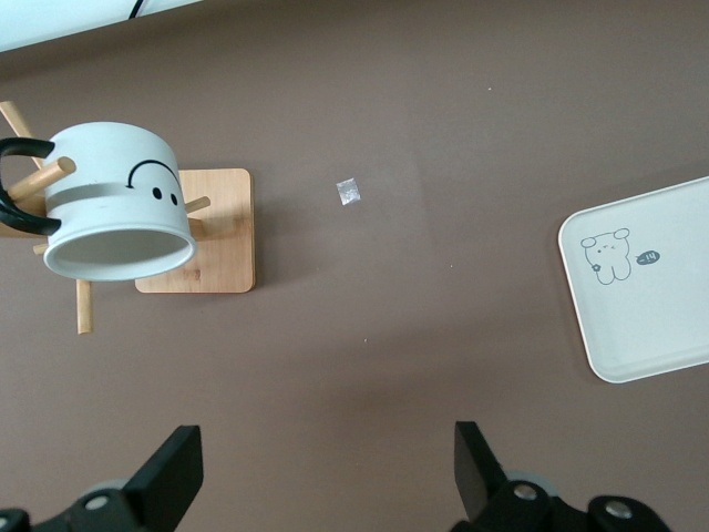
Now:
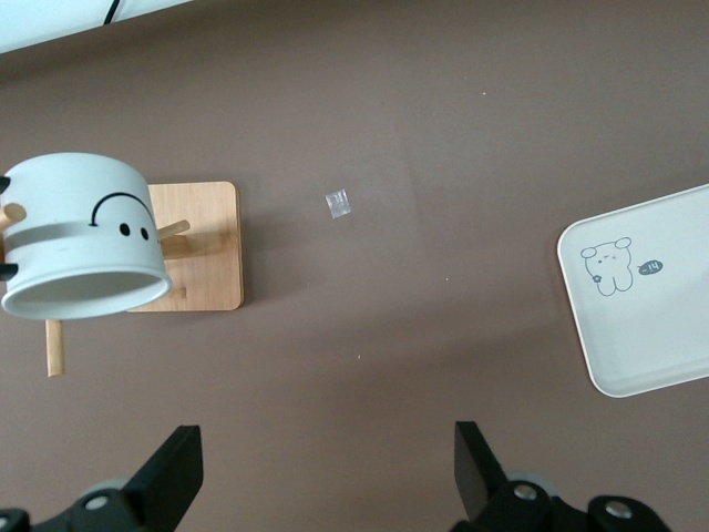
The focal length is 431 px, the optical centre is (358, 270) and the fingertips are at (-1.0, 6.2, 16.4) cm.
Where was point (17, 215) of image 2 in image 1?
[67, 168]
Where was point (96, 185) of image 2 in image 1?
[133, 152]
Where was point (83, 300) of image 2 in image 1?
[114, 264]
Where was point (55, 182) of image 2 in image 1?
[96, 147]
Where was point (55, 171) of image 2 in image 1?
[97, 137]
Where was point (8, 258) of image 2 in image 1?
[51, 214]
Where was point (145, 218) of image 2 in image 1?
[174, 186]
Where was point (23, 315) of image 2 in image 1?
[60, 272]
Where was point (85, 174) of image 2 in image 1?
[123, 141]
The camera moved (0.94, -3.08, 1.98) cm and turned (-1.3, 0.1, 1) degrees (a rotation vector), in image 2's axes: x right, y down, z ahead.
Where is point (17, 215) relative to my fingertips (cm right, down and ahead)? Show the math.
In image 1: (67, 168)
Lens distortion: small
Corrected for the turn = (67, 168) rotated by (1.3, -0.1, -1) degrees = (62, 163)
Parallax in y = 163 - 215 = -52 px
Pixels from centre = 163 - 270 = -107 px
Depth = (focal length * move down - pixels from centre * move ahead) / parallax = (431 * (-3.08) - (-107) * 1.98) / (-52) = (-1327.48 - (-211.86)) / (-52) = -1115.62 / (-52) = 21.5 cm
Right of the camera ~ -17.2 cm
Down from the camera ~ -2.8 cm
From the fingertips = (right, down, depth) - fingertips = (-17.2, -2.8, 21.5) - (-1.0, 6.2, 16.4) = (-16.2, -9.0, 5.1) cm
Would the fingertips close on that exact spot? no
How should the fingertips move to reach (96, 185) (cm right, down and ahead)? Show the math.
In image 1: (133, 152)
Lens distortion: small
Corrected for the turn = (133, 152) rotated by (1.3, -0.1, -1) degrees = (128, 145)
Parallax in y = 145 - 185 = -40 px
Pixels from centre = 145 - 270 = -125 px
Depth = (focal length * move down - pixels from centre * move ahead) / parallax = (431 * (-3.08) - (-125) * 1.98) / (-40) = (-1327.48 - (-247.5)) / (-40) = -1079.98 / (-40) = 27.0 cm
Right of the camera ~ -16.6 cm
Down from the camera ~ -5.4 cm
From the fingertips = (right, down, depth) - fingertips = (-16.6, -5.4, 27.0) - (-1.0, 6.2, 16.4) = (-15.6, -11.6, 10.6) cm
Would the fingertips close on that exact spot? no
